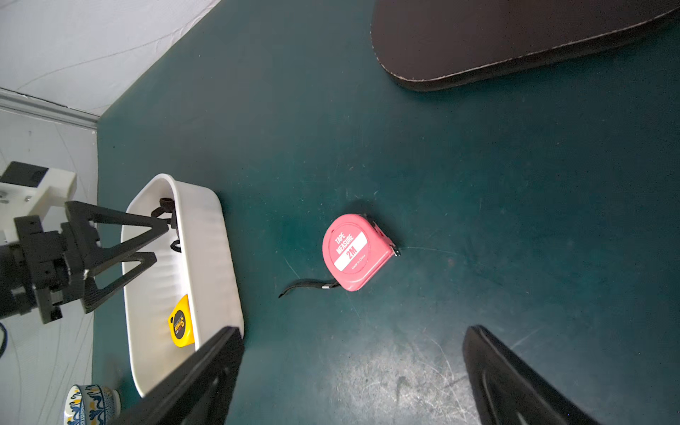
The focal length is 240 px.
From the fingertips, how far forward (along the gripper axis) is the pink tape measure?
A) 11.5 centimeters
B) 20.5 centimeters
A
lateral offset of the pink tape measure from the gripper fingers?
right by 0.6 centimeters
